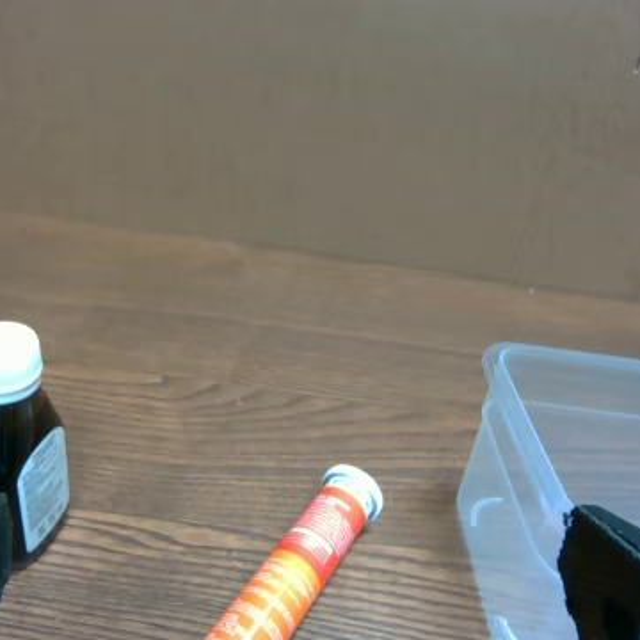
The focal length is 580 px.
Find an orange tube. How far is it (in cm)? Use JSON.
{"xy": [269, 610], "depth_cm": 22.8}
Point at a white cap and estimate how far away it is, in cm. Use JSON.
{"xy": [0, 349], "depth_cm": 21.6}
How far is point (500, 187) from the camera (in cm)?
57.4
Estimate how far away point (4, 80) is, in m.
0.548
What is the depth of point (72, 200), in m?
0.604
